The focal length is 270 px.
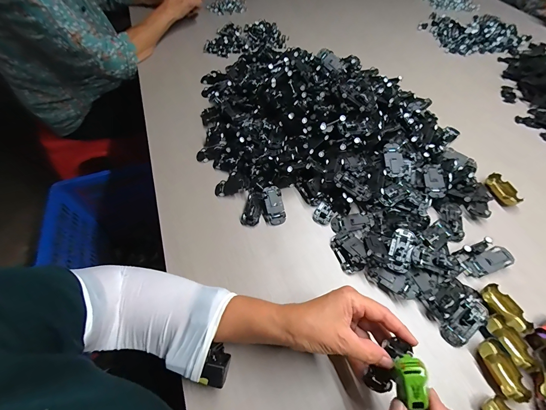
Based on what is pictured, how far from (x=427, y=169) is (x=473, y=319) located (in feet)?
0.792

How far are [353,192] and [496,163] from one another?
0.327 m

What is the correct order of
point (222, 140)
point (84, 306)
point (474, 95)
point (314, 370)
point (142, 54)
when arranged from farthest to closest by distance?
point (142, 54) > point (474, 95) > point (222, 140) > point (314, 370) > point (84, 306)

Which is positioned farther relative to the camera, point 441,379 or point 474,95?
point 474,95

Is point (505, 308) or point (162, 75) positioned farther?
point (162, 75)

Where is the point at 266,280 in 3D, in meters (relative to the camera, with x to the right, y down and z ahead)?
(-0.010, 0.121, 0.425)

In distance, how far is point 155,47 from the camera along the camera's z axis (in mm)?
845

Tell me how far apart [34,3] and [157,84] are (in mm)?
355

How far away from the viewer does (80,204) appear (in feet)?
3.626

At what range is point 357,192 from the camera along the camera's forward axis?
435 mm

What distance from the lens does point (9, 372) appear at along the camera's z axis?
0.562ft

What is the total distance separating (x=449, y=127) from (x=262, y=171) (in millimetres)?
396

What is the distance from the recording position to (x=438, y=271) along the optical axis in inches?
14.80

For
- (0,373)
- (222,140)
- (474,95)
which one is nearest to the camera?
(0,373)

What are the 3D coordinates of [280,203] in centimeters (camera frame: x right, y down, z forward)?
(1.3, -0.2, 45.1)

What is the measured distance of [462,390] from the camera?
1.049 ft

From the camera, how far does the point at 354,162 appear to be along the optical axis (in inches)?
18.33

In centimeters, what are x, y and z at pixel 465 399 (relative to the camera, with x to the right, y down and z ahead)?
(22.6, 22.9, 31.5)

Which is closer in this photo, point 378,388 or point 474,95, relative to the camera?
point 378,388

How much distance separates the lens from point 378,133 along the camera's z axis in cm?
47.3

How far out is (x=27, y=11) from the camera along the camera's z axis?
0.692 metres

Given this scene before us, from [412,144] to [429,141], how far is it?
0.130 ft

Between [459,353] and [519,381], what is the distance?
0.208 ft
